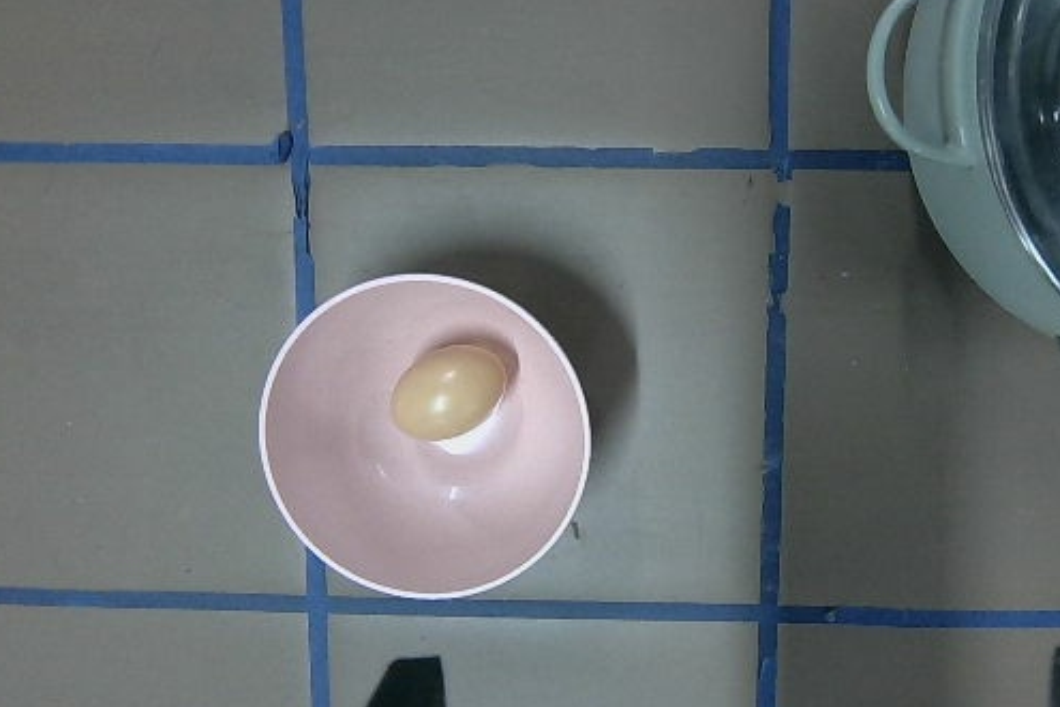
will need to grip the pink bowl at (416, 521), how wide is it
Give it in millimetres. 148 millimetres
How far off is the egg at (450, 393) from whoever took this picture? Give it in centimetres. 47.0 centimetres
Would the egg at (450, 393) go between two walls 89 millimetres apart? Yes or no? yes
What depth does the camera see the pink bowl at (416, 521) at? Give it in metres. 0.492 metres
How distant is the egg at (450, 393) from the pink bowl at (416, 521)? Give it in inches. 2.8 inches
